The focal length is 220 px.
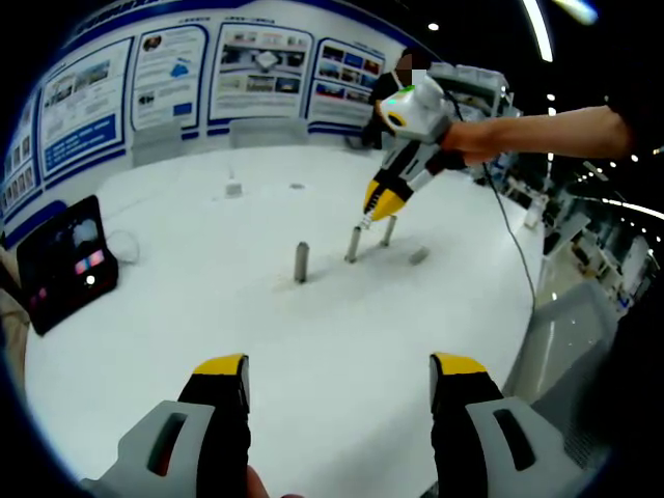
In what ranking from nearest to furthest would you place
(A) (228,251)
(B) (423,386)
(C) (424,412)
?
(C) (424,412), (B) (423,386), (A) (228,251)

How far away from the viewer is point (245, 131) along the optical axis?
875 mm

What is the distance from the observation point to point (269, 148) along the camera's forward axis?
919 millimetres

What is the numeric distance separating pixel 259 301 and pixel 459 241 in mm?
449

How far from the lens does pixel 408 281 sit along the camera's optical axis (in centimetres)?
32.0

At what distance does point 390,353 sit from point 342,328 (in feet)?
0.200

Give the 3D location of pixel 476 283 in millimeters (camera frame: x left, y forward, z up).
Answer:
(-260, 344, -54)

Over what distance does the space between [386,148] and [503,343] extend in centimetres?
152.7

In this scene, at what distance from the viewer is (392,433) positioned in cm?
14.6

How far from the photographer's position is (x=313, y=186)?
572mm

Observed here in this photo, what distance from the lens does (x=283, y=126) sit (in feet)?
3.189

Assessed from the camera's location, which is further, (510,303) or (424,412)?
(510,303)

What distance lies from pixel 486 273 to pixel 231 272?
1.515ft

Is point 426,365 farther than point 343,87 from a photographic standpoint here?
No

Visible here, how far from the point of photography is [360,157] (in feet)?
3.365

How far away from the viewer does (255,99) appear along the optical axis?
1.585 meters

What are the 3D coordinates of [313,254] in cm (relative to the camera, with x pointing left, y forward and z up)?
(3.3, 33.5, 0.0)
